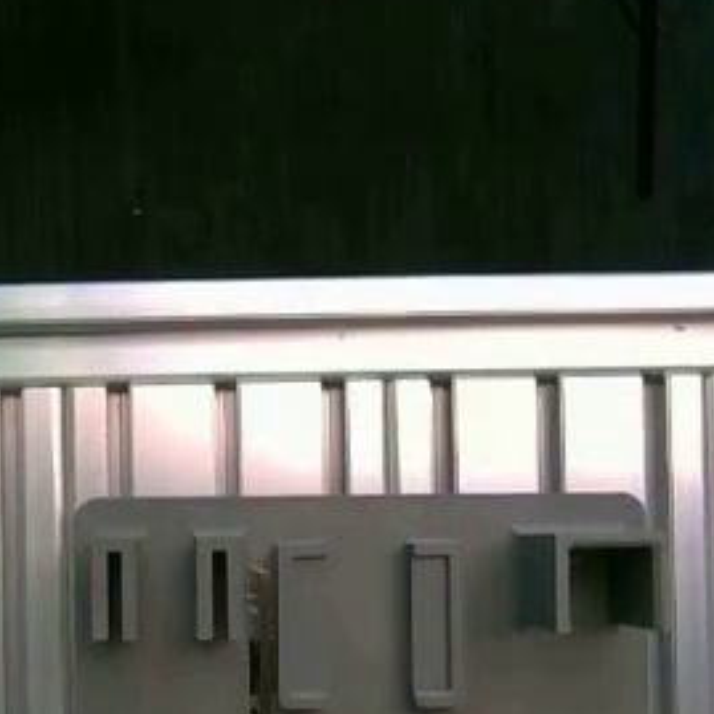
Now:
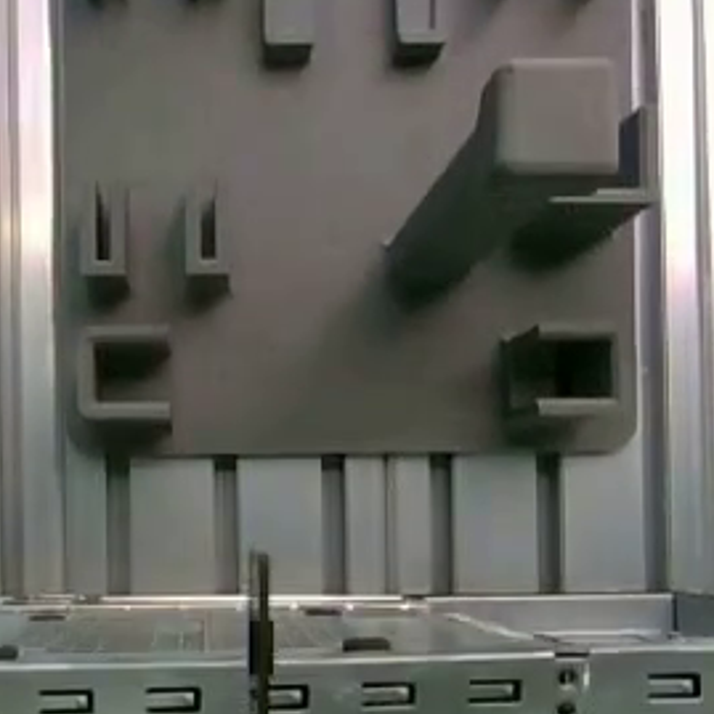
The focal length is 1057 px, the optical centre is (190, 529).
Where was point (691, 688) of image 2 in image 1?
out of view
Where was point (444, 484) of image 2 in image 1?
out of view
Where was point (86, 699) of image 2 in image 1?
out of view
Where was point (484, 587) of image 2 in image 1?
out of view
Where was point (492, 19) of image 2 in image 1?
[508, 669]
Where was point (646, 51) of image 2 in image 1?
[663, 691]
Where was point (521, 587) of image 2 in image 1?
out of view
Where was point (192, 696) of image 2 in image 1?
out of view
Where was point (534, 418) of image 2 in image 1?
out of view
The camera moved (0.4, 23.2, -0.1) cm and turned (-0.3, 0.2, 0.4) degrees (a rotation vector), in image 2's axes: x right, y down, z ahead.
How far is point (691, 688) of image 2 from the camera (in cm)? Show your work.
Match in image 1: out of view, so can't triangulate
Depth ≈ 21.7 cm
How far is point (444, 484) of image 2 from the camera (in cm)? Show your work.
Match in image 1: out of view, so can't triangulate
Depth ≈ 38.8 cm
